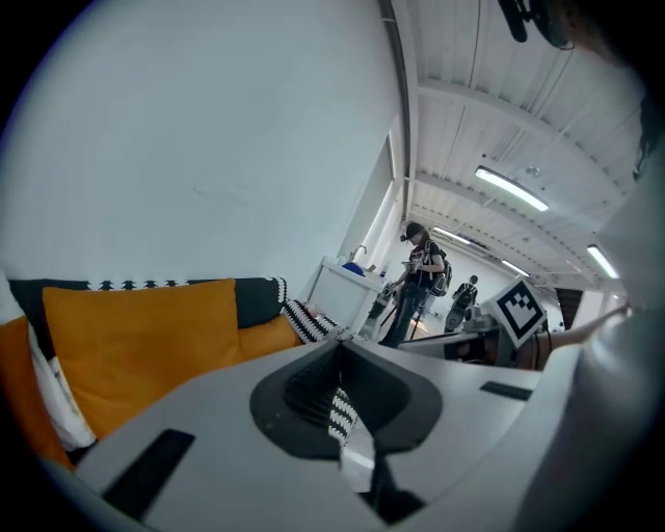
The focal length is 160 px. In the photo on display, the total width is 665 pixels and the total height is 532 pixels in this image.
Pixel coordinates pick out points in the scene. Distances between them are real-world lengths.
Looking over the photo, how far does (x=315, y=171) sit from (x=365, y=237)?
2209 mm

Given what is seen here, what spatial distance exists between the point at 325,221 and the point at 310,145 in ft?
1.653

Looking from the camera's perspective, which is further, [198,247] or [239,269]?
[239,269]

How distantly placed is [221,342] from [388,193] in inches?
137.94

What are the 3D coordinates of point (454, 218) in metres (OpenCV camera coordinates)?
(3.480, -1.430, 3.896)

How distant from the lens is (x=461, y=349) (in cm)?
14.8

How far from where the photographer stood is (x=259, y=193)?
0.550 metres

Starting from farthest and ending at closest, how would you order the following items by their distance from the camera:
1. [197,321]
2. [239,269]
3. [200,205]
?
[239,269]
[200,205]
[197,321]

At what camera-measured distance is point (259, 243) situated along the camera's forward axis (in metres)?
0.652

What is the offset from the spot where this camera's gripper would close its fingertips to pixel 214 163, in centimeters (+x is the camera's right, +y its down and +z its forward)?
(-38.2, -37.1, 24.7)

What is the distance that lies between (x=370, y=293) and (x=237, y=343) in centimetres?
88.8

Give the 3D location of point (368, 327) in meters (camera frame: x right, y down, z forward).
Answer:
(0.508, 0.980, 2.401)

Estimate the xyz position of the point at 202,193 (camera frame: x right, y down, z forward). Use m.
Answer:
(-0.410, -0.224, 0.366)

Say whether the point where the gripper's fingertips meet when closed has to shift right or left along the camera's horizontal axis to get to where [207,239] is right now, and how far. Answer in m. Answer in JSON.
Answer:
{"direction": "left", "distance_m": 0.445}

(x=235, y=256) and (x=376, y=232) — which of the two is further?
(x=376, y=232)

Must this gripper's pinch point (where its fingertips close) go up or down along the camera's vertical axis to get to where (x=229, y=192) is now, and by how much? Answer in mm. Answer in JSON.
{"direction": "up", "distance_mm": 306}

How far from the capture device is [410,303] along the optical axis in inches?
62.46

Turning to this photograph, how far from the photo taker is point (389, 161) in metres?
2.360

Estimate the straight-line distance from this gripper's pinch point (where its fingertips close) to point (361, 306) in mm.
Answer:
1053

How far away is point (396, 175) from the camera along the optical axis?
9.205 feet

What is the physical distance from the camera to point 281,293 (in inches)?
30.80

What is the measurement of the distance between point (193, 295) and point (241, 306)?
24.7 cm

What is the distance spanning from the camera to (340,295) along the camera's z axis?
3.852ft

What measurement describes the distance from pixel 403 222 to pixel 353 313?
4.883 metres

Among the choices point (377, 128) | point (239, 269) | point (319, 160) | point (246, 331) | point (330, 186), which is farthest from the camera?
point (377, 128)

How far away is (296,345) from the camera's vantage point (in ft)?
2.293
